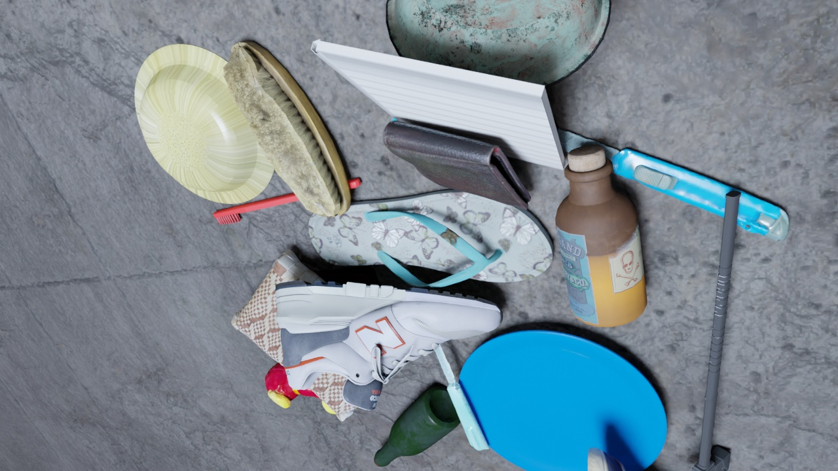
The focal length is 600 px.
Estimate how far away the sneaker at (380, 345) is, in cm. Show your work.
Edge pixels: (276, 301), (501, 321)
Real span across the line of sight ~ 23.4 cm
Apparent span = sqrt((501 - 276)**2 + (321 - 301)**2) = 226 px
Distance = focal length * real span / apparent span = 600 * 23.4 / 226 = 62.1 cm
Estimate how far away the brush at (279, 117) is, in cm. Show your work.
Edge pixels: (241, 41), (337, 215)
Real span across the line of sight ~ 19.7 cm
Apparent span = sqrt((337 - 241)**2 + (215 - 41)**2) = 199 px
Distance = focal length * real span / apparent span = 600 * 19.7 / 199 = 59.4 cm
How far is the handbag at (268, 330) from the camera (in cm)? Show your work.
Edge pixels: (237, 312), (352, 413)
Real span across the line of sight ~ 18.1 cm
Apparent span = sqrt((352 - 237)**2 + (413 - 312)**2) = 153 px
Distance = focal length * real span / apparent span = 600 * 18.1 / 153 = 71.0 cm
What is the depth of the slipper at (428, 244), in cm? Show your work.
Edge pixels: (309, 218), (552, 246)
Real span across the line of sight ~ 24.7 cm
Apparent span = sqrt((552 - 309)**2 + (246 - 218)**2) = 245 px
Distance = focal length * real span / apparent span = 600 * 24.7 / 245 = 60.5 cm
